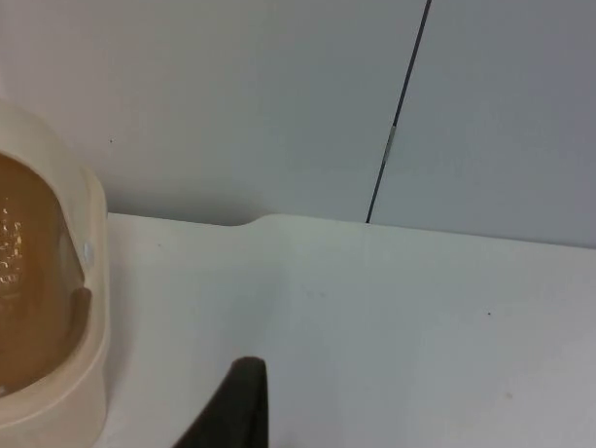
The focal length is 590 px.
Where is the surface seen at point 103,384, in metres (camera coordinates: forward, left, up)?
(0.480, 0.158, -0.130)

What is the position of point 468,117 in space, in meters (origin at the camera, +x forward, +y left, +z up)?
(0.583, -0.165, 0.103)

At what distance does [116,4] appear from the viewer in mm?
516

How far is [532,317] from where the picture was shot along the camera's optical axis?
635 mm

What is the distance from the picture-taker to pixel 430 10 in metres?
0.500

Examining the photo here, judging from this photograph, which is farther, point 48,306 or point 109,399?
point 109,399

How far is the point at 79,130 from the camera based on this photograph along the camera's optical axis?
0.624 meters

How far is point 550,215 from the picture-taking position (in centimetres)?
67.9

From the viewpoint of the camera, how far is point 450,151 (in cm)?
61.6

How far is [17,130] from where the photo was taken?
0.389 metres

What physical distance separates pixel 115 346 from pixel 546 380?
418 mm

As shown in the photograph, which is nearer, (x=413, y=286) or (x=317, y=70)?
(x=317, y=70)

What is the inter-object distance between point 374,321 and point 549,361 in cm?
17.7

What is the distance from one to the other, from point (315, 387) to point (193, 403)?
0.112 metres

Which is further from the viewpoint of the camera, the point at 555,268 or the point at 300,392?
the point at 555,268

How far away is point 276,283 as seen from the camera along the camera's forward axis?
0.633 metres

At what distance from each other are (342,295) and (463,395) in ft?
0.508

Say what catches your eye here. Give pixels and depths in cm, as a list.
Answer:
- grey partition wall (276, 95): 57.5 cm
- box (93, 378): 42.2 cm
